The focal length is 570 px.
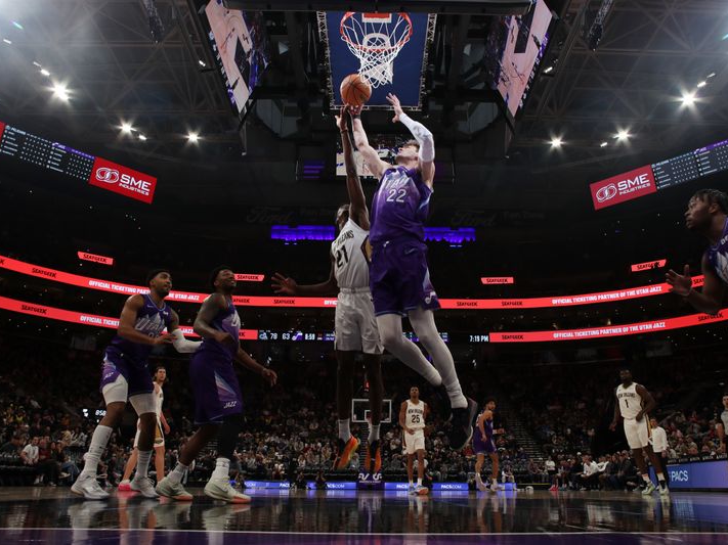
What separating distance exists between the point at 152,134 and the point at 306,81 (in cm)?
771

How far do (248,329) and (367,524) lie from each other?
88.7ft

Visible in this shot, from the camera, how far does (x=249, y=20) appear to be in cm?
1354

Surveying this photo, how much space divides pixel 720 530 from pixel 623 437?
24.4 m

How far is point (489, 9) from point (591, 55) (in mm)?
12677

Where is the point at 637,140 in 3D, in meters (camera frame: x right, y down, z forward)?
(11.25, -5.43, 23.25)

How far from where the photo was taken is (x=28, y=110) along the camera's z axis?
72.8ft

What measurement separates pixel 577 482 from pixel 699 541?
58.0 feet

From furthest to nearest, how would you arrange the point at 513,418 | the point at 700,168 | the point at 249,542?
the point at 513,418 > the point at 700,168 > the point at 249,542

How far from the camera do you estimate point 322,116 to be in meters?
22.3

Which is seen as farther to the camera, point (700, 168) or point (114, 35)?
point (700, 168)

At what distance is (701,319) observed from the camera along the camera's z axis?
25.6 metres

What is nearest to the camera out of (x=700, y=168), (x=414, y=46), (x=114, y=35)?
(x=414, y=46)

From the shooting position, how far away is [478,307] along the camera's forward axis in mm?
29348

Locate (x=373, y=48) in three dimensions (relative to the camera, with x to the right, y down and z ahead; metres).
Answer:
(0.22, -5.29, 13.38)

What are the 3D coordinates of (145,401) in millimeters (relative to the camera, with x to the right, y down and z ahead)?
(-2306, 1365, 6027)

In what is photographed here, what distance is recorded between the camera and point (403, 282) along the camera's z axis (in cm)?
413

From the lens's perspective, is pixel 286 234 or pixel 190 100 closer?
pixel 190 100

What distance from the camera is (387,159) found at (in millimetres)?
18415

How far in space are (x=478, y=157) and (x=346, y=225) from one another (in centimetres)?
1985

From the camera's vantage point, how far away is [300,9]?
21.1 feet

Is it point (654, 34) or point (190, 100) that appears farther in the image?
point (190, 100)

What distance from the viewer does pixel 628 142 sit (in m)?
23.2
